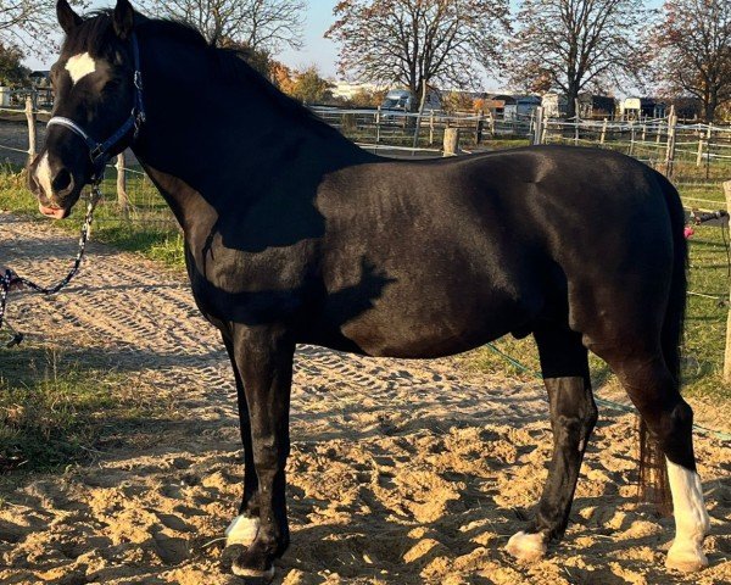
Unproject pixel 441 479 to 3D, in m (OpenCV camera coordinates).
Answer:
(0.39, 0.96, 4.25)

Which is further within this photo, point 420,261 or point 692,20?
point 692,20

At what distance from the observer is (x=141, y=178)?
16.5 metres

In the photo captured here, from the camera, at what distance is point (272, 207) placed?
3.23 m

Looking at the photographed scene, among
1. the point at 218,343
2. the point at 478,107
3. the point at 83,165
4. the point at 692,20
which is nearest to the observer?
the point at 83,165

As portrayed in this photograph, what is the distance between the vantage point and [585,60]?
123 ft

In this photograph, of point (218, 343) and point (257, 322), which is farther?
point (218, 343)

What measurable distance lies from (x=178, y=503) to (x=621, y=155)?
2516mm

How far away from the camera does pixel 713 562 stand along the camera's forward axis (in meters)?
3.43

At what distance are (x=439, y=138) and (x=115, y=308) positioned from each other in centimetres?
2407

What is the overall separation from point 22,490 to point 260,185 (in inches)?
77.8

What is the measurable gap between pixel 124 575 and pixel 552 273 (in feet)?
6.67

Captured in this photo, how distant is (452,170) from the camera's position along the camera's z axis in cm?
337

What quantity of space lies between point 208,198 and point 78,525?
1566mm

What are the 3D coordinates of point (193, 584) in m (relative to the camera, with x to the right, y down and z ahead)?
(-0.64, 1.09, 3.10)

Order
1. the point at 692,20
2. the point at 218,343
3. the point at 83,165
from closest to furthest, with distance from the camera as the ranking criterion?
the point at 83,165
the point at 218,343
the point at 692,20

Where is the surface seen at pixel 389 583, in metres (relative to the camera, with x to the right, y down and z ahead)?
(0.09, 1.12, 3.20)

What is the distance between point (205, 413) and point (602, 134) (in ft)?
79.6

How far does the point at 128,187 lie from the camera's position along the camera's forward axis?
51.5ft

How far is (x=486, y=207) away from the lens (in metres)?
3.29

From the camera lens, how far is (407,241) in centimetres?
324

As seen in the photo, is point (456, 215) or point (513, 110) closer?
point (456, 215)

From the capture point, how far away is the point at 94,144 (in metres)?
3.04
